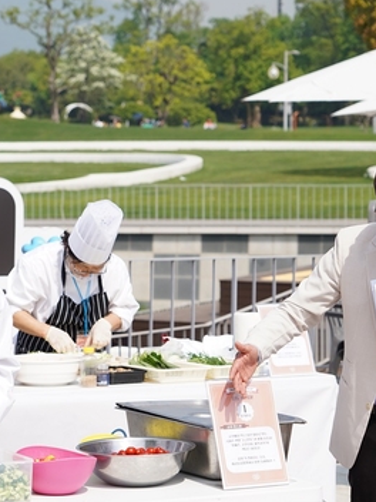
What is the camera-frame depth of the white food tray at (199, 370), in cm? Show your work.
Opposite edges: (175, 368), (229, 371)
True span across the view: about 23.9 cm
Apparent span = sqrt((229 - 175)^2 + (371 - 368)^2) = 54 px
Focal length: about 1370 px
Depth = focal length * true span / apparent span = 1370 * 23.9 / 54 = 606.4 cm
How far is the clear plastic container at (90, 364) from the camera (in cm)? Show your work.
Opposite edges: (90, 346), (88, 387)
True span across the view: about 17.4 cm
Apparent span = sqrt((90 - 88)^2 + (387 - 346)^2) = 41 px
Depth = focal length * true span / apparent span = 1370 * 17.4 / 41 = 581.4 cm
